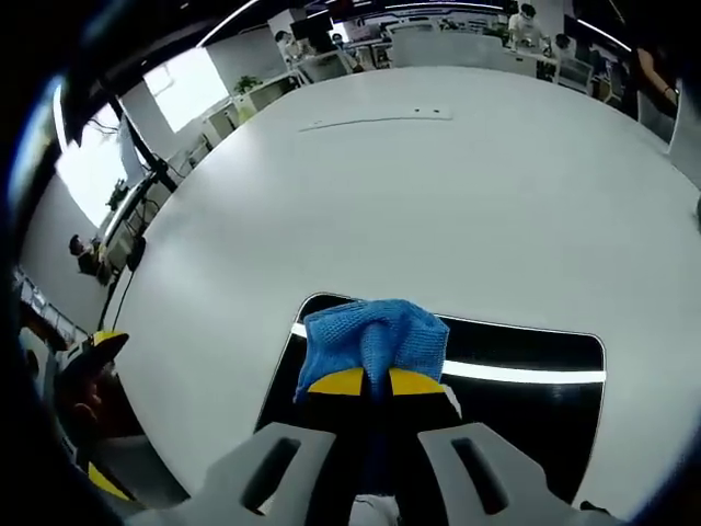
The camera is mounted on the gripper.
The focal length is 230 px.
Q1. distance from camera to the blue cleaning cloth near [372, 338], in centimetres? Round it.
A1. 11 centimetres

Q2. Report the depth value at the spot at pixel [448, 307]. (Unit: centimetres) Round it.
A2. 14 centimetres

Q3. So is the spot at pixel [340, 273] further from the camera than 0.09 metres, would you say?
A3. Yes

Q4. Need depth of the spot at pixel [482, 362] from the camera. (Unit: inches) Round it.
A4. 5 inches

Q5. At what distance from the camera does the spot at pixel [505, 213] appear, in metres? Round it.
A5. 0.17 metres

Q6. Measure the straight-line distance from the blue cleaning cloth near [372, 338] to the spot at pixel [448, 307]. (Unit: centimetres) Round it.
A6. 6 centimetres

